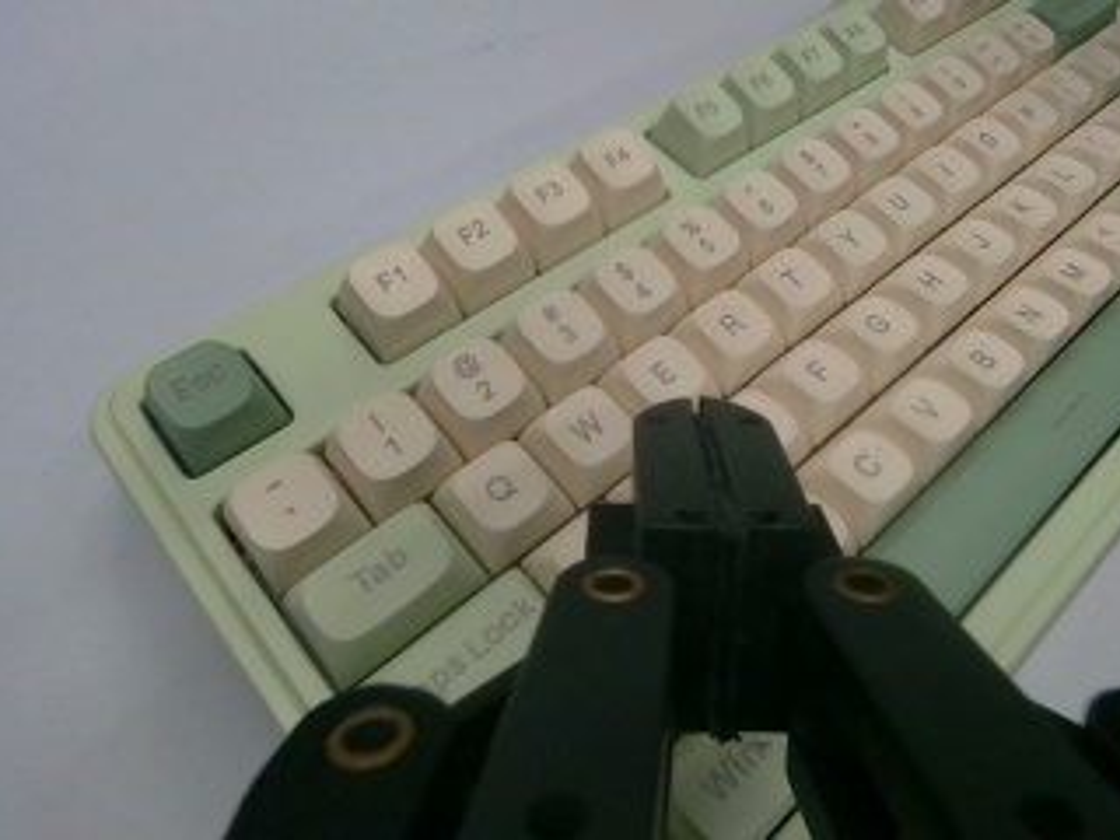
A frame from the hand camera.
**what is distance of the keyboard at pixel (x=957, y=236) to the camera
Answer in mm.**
roughly 171 millimetres

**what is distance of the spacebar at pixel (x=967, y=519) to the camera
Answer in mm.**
roughly 133 millimetres

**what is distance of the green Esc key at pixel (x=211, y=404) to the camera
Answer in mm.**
roughly 126 millimetres

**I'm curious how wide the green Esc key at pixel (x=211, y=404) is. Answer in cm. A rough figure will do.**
roughly 2 centimetres

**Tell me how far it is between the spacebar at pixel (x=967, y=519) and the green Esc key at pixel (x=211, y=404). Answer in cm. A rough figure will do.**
roughly 13 centimetres

